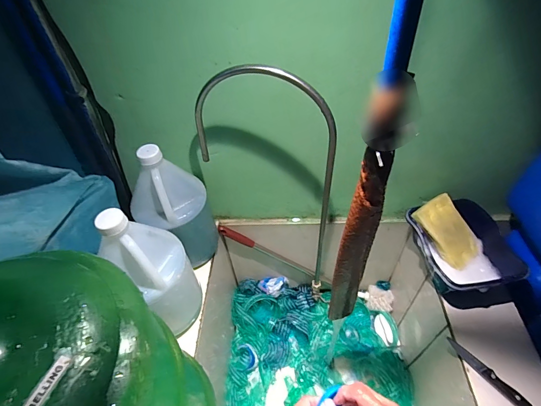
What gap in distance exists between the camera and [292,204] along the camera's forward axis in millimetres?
766

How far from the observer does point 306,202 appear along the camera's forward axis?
759mm

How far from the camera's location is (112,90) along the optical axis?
56.4 centimetres

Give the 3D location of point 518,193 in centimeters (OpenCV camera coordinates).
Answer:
(49.8, -1.9, 64.2)

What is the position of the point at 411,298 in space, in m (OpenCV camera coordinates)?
(0.374, 0.253, 0.845)

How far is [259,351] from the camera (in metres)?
0.903

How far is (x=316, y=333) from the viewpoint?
935 mm

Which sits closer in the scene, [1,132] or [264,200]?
[1,132]

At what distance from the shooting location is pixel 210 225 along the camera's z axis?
27.97 inches

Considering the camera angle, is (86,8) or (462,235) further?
(462,235)

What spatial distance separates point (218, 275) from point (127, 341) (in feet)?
2.335

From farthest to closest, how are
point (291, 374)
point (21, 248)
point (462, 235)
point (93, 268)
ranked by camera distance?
point (291, 374) > point (462, 235) > point (21, 248) > point (93, 268)

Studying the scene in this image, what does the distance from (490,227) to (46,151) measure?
898 millimetres

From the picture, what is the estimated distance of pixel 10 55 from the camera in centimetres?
52.8

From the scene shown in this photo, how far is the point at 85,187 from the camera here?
524 millimetres

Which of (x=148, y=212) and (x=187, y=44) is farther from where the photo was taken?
(x=148, y=212)

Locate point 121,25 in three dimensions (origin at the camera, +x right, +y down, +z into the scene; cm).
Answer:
(-23.2, -27.7, 49.9)

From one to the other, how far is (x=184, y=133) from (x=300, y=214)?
33.2 cm

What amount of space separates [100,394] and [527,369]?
0.663 meters

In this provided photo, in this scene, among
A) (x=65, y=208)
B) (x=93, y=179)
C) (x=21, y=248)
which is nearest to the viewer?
(x=21, y=248)

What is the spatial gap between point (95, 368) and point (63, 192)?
345 millimetres

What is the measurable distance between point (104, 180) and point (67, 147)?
0.155 metres

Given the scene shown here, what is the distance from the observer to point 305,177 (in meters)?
0.700
